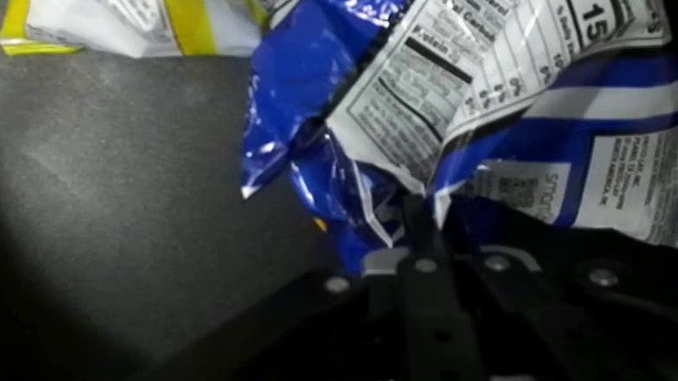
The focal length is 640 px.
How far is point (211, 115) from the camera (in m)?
0.209
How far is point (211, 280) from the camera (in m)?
0.219
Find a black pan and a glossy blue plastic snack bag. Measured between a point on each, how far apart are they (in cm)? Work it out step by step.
Black pan: pixel (7, 238), depth ≈ 21.2 cm
Glossy blue plastic snack bag: pixel (468, 82), depth ≈ 14.7 cm
Offset across the image ≈ 14.4 cm
Depth offset = 21.2 − 14.7 = 6.5 cm
Straight-line distance = √(offset across the image² + depth offset²) = √(14.4² + 6.5²) = 15.8 cm
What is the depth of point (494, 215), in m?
0.161
